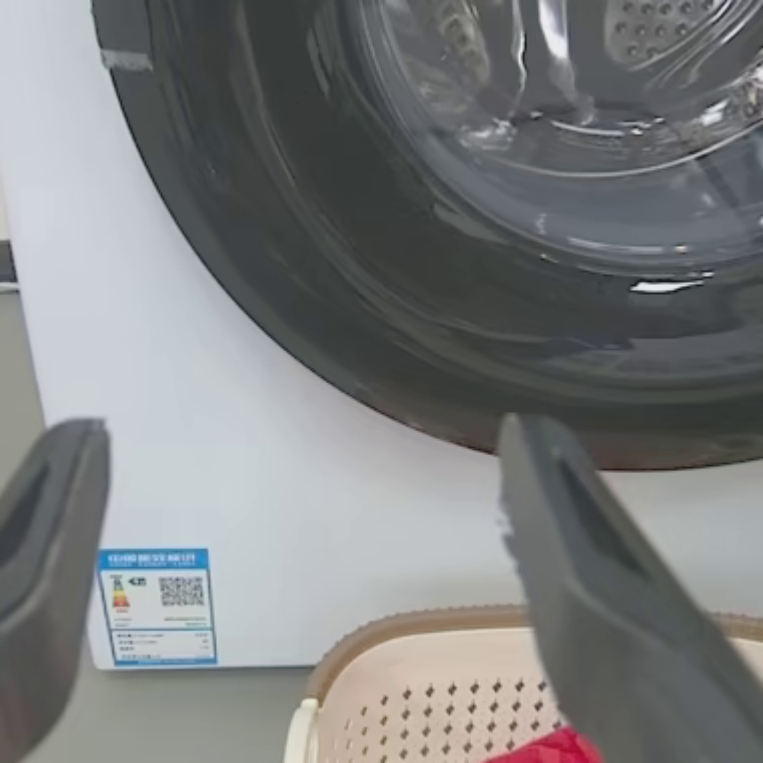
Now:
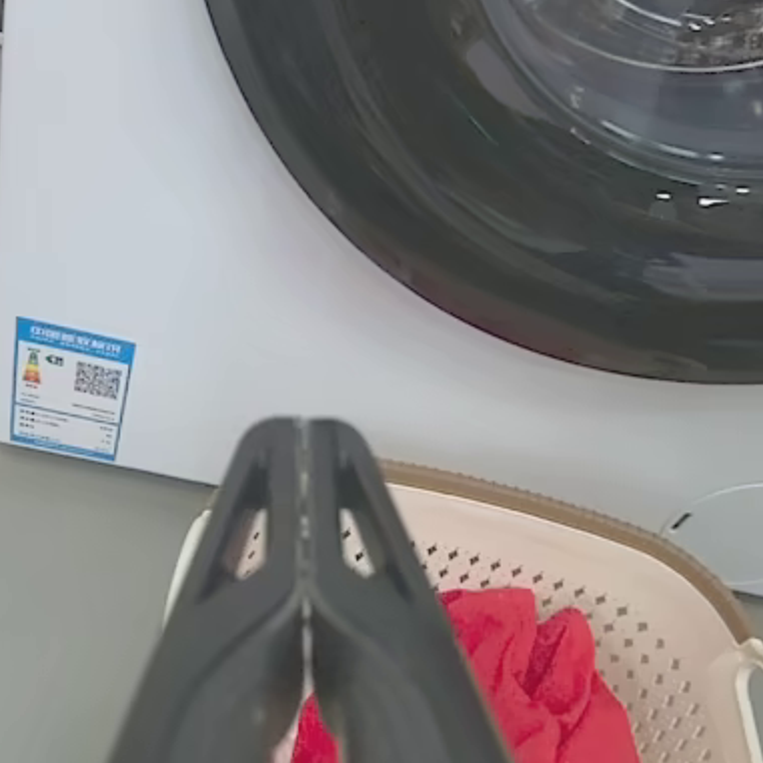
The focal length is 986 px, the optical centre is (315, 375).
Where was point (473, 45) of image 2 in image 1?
[436, 199]
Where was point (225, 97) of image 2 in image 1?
[231, 307]
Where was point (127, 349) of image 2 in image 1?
[201, 555]
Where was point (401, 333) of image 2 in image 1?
[454, 478]
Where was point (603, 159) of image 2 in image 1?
[594, 272]
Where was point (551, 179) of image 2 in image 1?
[550, 303]
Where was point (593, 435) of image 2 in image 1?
[674, 531]
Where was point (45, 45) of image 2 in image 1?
[61, 302]
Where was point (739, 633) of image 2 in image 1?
out of view
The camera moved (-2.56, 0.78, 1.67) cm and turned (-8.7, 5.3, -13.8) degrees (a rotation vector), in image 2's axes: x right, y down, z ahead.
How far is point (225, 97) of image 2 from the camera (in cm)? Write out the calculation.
Match in image 1: (231, 307)
Lens distortion: small
Without the rotation = (231, 307) rotated by (8.7, -5.3, 13.8) degrees = (174, 123)
Shift in x = 174 - 225 = -51 px
Pixels from centre = 174 - 315 = -141 px
Depth = (focal length * move right - pixels from centre * move ahead) / shift = (986 * (-2.56) - (-141) * 1.67) / (-51) = (-2524.16 - (-235.47)) / (-51) = -2288.69 / (-51) = 44.9 cm
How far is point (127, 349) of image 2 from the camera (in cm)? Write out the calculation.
Match in image 1: (201, 555)
Lens distortion: small
Without the rotation = (201, 555) rotated by (8.7, -5.3, 13.8) degrees = (88, 363)
Shift in x = 88 - 127 = -39 px
Pixels from centre = 88 - 315 = -227 px
Depth = (focal length * move right - pixels from centre * move ahead) / shift = (986 * (-2.56) - (-227) * 1.67) / (-39) = (-2524.16 - (-379.09)) / (-39) = -2145.07 / (-39) = 55.0 cm
